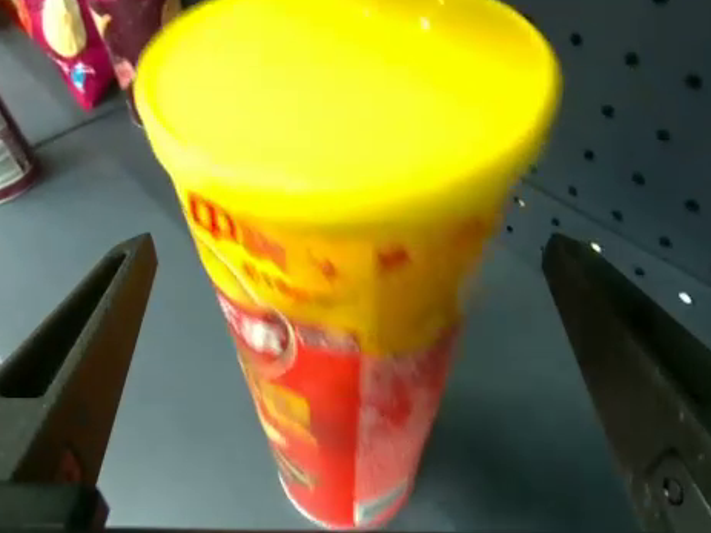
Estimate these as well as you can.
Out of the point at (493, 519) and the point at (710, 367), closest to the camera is the point at (710, 367).
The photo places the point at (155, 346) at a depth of 11.1in.
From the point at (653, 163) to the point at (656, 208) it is 0.9in.
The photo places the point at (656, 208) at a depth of 9.9in.
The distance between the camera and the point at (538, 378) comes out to 11.0in.
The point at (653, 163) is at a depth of 9.5in.
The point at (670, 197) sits 9.6in from the camera.
